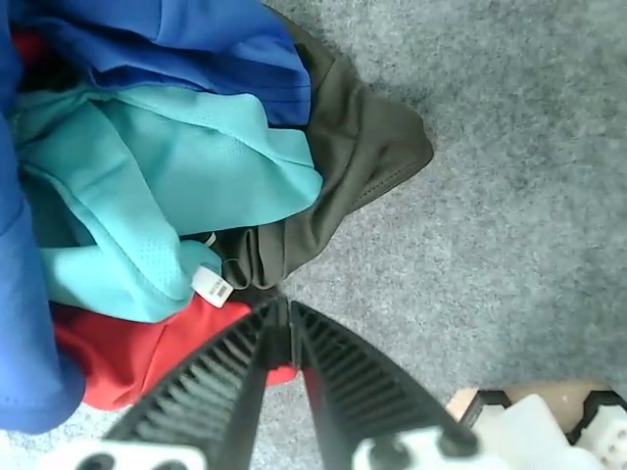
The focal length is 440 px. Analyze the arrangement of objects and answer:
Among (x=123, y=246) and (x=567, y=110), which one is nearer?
(x=123, y=246)

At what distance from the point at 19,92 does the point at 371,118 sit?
5.25 inches

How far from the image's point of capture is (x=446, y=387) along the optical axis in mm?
237

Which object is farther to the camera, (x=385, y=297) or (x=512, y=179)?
(x=385, y=297)

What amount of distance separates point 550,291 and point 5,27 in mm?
244

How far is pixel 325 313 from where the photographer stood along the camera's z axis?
249 mm

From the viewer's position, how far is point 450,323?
23.2 cm

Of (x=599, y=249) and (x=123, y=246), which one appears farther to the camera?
(x=599, y=249)

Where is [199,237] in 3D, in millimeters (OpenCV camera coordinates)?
(-48, 1, 190)

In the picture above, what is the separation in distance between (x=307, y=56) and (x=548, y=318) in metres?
0.17

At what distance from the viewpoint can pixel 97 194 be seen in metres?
0.14

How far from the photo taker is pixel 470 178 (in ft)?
0.72

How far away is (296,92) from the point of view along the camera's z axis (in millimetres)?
193

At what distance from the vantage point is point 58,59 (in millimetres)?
154

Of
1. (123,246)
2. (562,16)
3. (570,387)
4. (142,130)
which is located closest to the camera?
(123,246)

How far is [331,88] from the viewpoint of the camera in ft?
0.68

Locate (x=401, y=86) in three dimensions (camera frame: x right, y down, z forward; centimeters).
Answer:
(4.4, -7.4, 21.9)

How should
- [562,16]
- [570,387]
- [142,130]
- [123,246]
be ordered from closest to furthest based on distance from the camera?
[123,246], [142,130], [562,16], [570,387]

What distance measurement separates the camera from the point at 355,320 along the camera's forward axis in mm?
245

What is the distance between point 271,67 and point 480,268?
14.1cm

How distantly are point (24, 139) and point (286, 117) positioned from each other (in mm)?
99

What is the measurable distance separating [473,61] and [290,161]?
0.11 meters

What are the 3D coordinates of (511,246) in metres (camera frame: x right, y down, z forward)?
(0.100, 0.005, 0.221)
